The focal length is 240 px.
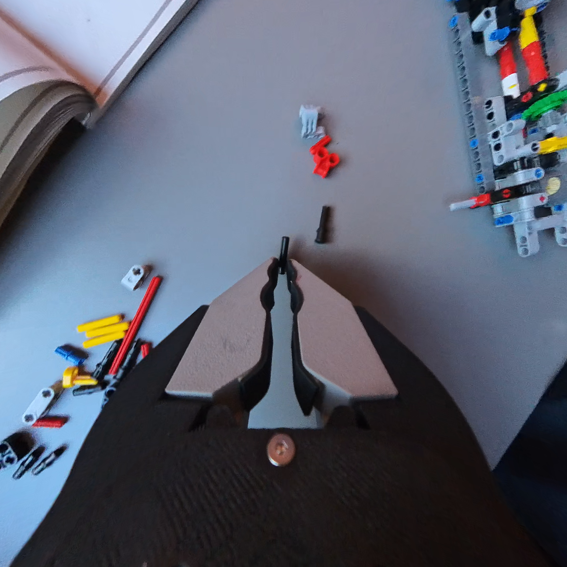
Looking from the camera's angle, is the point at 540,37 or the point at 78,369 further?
the point at 540,37

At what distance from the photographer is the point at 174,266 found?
14.8 cm

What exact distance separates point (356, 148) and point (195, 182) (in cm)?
10.8

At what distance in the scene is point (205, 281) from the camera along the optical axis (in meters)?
0.15

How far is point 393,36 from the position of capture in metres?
0.16

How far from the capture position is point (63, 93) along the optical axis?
0.12 metres

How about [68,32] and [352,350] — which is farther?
[68,32]

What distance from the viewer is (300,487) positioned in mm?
45

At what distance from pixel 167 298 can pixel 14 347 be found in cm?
8.9

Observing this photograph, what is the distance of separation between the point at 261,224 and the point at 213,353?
0.329 feet

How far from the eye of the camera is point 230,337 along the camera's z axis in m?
0.08

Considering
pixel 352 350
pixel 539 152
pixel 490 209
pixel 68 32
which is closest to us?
pixel 352 350

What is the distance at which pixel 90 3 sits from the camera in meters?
0.13

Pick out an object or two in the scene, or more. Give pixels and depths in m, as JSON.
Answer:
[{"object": "thin black pin", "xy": [283, 249], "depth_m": 0.148}]

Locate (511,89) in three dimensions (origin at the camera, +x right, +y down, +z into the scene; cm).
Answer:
(15.6, -13.4, 16.4)

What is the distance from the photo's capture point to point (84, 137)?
0.453ft

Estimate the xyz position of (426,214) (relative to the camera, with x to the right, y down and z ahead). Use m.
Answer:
(0.102, -0.049, 0.170)

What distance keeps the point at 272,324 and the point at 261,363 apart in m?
0.09
